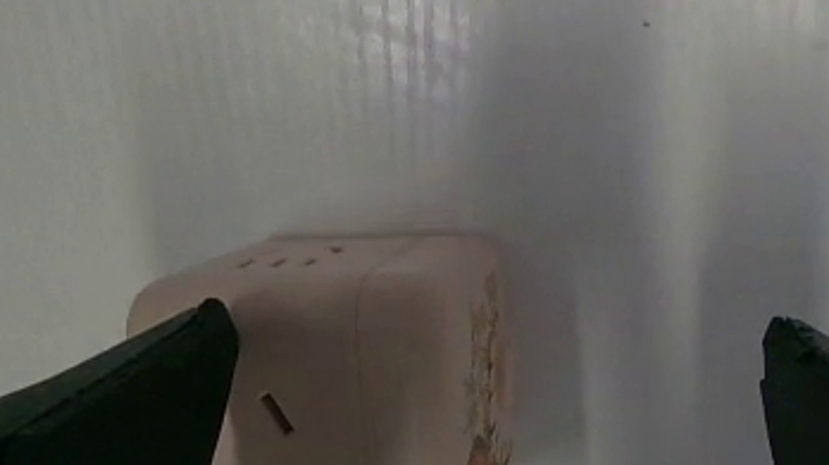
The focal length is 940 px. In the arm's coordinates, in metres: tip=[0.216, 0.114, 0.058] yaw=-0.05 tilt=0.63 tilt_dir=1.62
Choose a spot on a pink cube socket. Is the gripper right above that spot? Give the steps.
Pink cube socket: pixel (346, 413)
Where the gripper would land: (525, 242)
Offset right in the picture ≈ -0.024 m
Offset up in the picture ≈ -0.014 m
Picture right, in the arm's axes = (cos(yaw), sin(yaw)) = (cos(-0.05), sin(-0.05)) = (0.999, -0.050)
Picture up, in the arm's axes = (-sin(yaw), cos(yaw)) = (0.050, 0.999)
Move = offset right × picture right + offset up × picture up = -0.024 × (0.999, -0.050) + (-0.014) × (0.050, 0.999) = (-0.025, -0.013) m
New position = tip + move = (0.216, 0.114) + (-0.025, -0.013) = (0.191, 0.101) m
Distance to move = √((-0.025)² + (-0.013)²) = 0.028 m
Lined up (within 0.02 m)? 0.028 ≥ 0.02, so no
